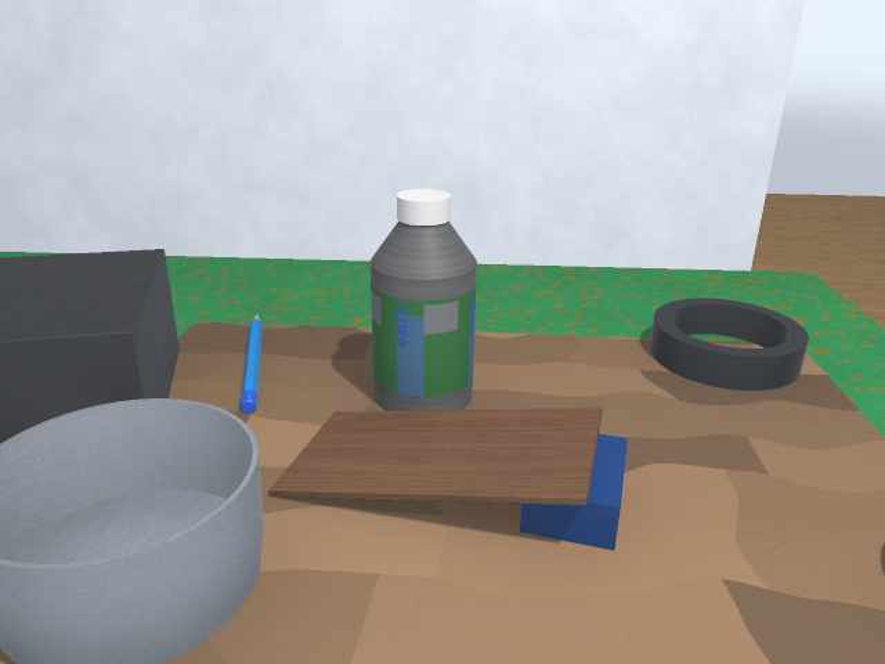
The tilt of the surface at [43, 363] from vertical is 0°.
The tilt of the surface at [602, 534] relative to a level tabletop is 90°.
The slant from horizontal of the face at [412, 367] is 90°.
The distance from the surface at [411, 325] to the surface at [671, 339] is 18.5 centimeters.
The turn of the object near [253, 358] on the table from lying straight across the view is 79°.
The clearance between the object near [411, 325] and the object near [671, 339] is 13.6 centimeters.
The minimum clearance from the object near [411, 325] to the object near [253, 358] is 7.0 centimeters.
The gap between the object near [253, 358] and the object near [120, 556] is 7.9 centimeters.
